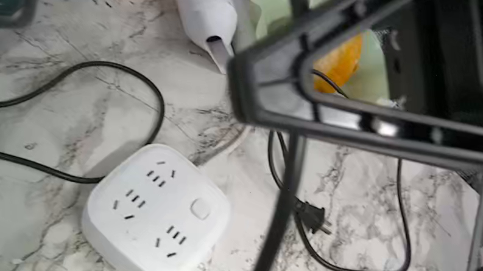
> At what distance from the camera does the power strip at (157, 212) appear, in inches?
12.5
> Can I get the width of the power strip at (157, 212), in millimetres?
94
